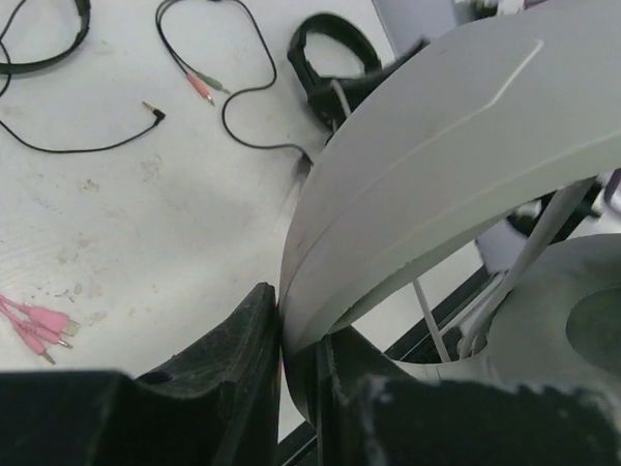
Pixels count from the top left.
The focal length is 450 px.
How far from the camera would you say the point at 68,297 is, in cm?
42.4
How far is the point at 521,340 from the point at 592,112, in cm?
13.1
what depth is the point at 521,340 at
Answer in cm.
17.4
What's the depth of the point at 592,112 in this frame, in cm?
6.5
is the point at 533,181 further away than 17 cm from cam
No.
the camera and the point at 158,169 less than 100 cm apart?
Yes.
